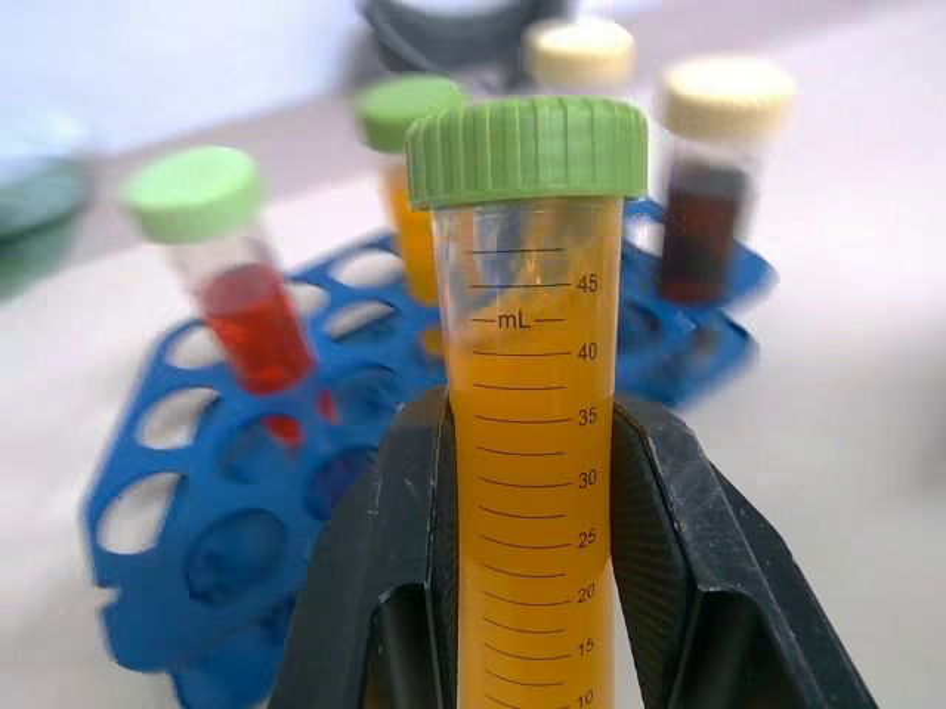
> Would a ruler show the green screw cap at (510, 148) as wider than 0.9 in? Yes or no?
No.
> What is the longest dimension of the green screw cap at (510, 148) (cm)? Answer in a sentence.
Tip to tip, the green screw cap at (510, 148) measures about 3.2 cm.
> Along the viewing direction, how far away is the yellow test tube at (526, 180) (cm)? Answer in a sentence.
Seen from the camera, the yellow test tube at (526, 180) lies at a depth of 7.0 cm.
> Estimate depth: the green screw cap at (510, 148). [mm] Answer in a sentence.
The green screw cap at (510, 148) has a depth from the camera of 70 mm.
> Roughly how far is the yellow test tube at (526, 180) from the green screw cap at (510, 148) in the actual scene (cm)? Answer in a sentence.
The estimated distance from the green screw cap at (510, 148) to the yellow test tube at (526, 180) is 0.4 cm.
